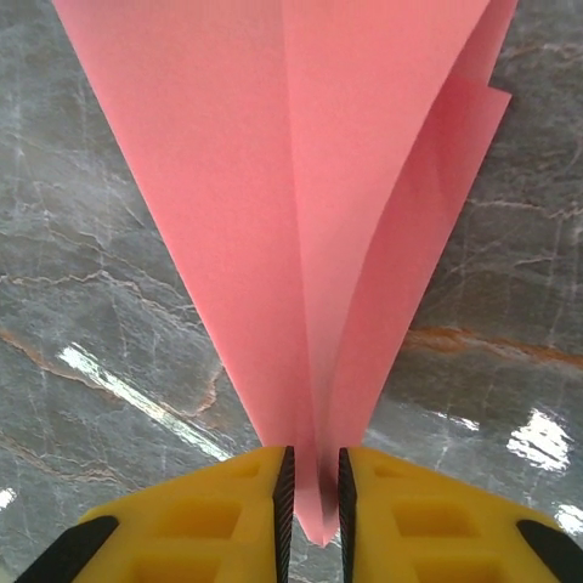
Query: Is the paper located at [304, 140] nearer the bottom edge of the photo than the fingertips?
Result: No
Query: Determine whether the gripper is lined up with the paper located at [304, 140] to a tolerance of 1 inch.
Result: No
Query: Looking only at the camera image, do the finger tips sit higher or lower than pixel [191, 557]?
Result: Higher
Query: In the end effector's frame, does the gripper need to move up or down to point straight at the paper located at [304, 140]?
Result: Up
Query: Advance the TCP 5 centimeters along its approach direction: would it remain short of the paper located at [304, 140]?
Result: No
